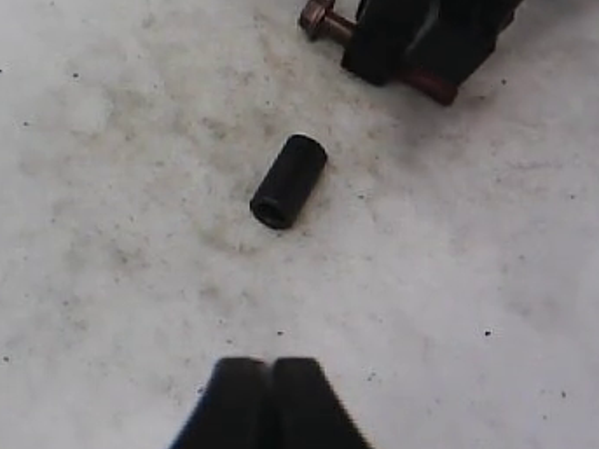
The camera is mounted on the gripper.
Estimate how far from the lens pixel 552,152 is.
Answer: 14.2 in, roughly.
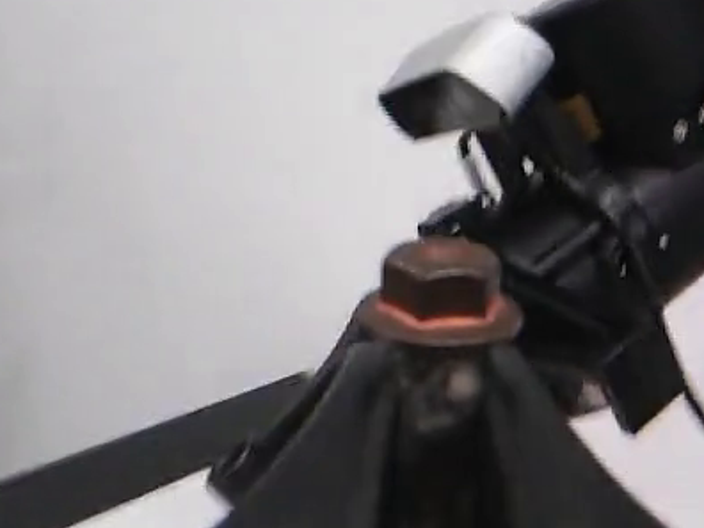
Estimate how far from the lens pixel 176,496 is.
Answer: 29.5 in, roughly.
